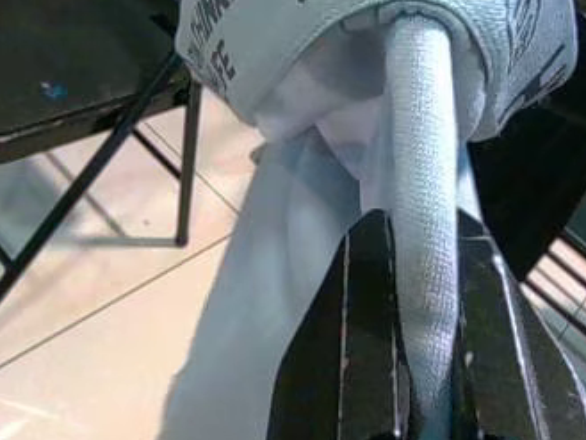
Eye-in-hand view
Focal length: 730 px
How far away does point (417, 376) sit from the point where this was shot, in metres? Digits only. 0.074
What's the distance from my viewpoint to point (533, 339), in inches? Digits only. 3.0
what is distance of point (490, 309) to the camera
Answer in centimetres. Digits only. 7.6
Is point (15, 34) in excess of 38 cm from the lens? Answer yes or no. Yes
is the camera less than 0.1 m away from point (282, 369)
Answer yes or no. Yes
